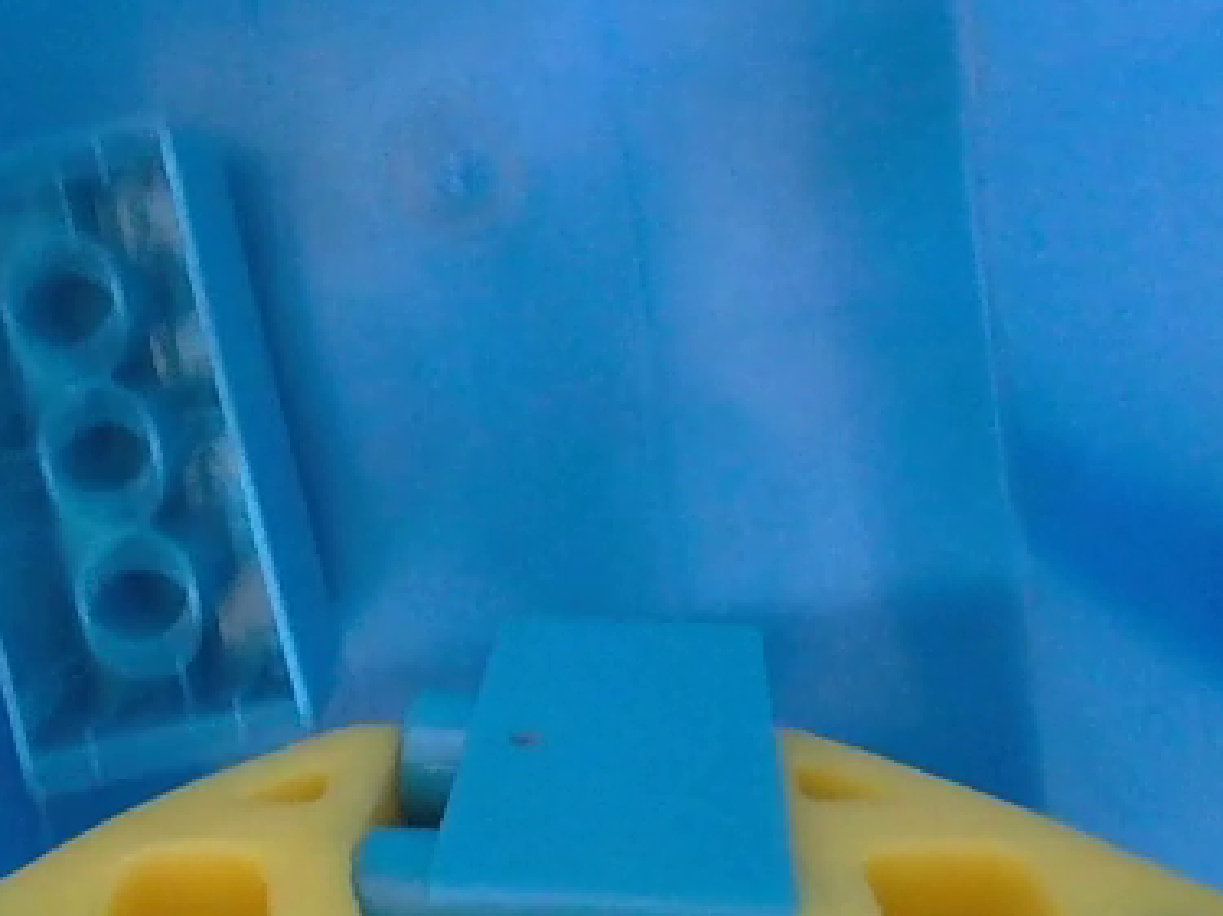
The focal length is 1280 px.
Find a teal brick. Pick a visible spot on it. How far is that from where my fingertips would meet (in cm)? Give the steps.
Where the fingertips would meet: at (573, 793), depth ≈ 9.3 cm
Teal brick: at (604, 751), depth ≈ 7.3 cm
Ahead = object depth − fingertip depth = 7.3 − 9.3 = -2.0 cm
Right of the fingertips ≈ 0.2 cm
Down from the fingertips ≈ -1.0 cm
Total distance = √(ahead² + right² + down²) = √((-2.0)² + 0.2² + (-1.0)²) = 2.2 cm
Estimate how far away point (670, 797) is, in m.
0.068
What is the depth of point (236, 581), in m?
0.148
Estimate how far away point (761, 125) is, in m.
0.152
